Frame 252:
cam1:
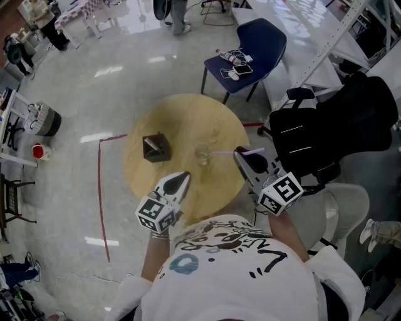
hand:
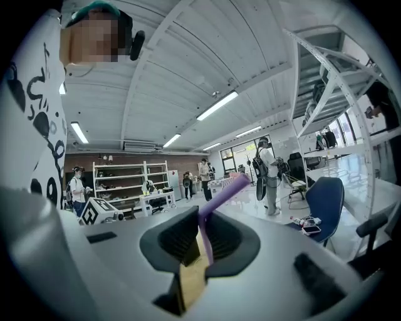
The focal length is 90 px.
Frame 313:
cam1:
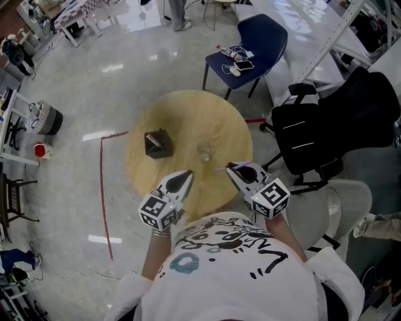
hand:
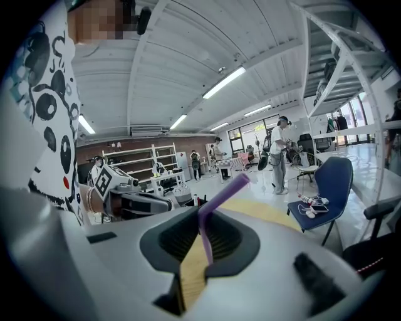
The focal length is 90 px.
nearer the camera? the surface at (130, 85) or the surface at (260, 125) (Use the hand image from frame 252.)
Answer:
The surface at (130, 85)
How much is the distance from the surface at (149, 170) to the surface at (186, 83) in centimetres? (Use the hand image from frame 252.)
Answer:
Approximately 395 centimetres
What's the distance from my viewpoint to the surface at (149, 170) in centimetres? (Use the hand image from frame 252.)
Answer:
Approximately 420 centimetres
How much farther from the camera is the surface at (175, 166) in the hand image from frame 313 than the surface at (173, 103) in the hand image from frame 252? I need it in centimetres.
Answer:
258 centimetres
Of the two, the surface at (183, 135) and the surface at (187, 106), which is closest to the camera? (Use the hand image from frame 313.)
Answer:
The surface at (187, 106)
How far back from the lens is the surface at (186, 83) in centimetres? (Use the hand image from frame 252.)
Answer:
Approximately 169 centimetres
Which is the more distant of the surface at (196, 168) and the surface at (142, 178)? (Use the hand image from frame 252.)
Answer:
The surface at (196, 168)
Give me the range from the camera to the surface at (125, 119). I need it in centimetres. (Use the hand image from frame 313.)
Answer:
Approximately 274 centimetres
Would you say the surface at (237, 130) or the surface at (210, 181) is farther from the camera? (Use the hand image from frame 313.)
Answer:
The surface at (237, 130)
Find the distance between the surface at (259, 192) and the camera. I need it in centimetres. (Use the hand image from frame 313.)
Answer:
Approximately 200 centimetres
